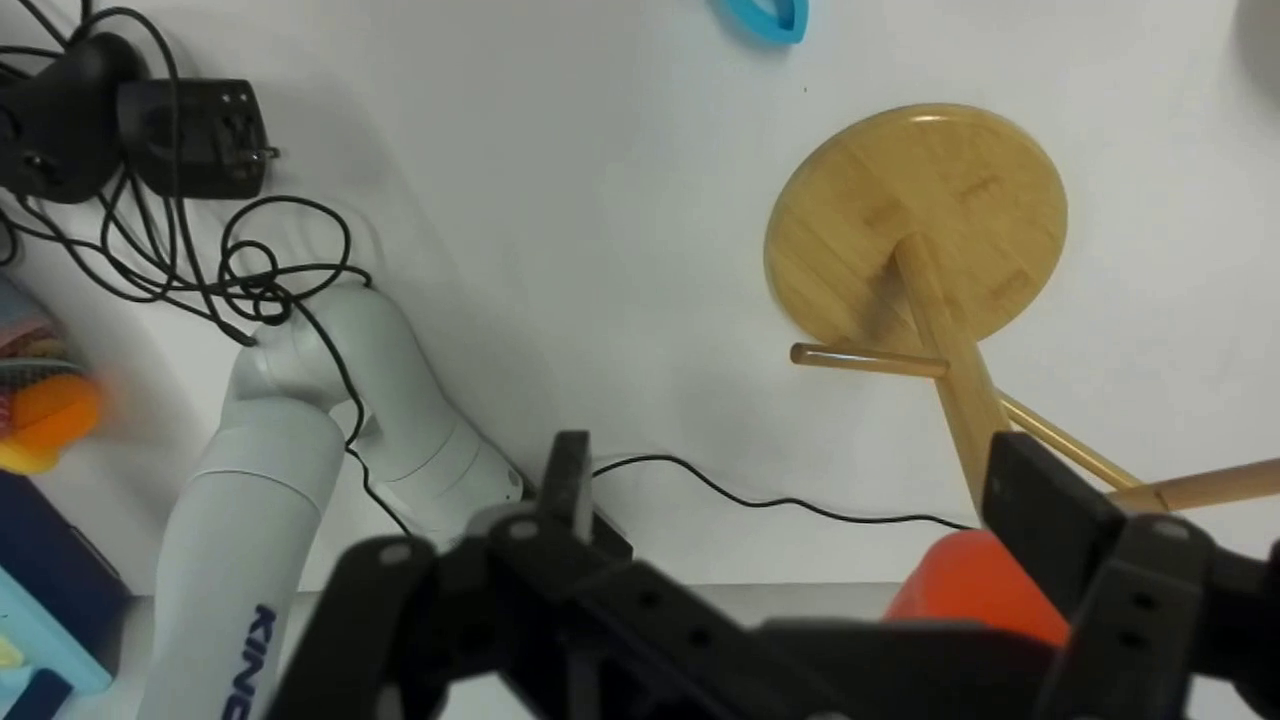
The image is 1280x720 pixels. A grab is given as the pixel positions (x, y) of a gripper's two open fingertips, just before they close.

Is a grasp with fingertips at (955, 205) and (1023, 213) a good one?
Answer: No

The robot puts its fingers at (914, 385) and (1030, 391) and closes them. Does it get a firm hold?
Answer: Yes

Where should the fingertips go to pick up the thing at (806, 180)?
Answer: [[913, 407], [1019, 374]]

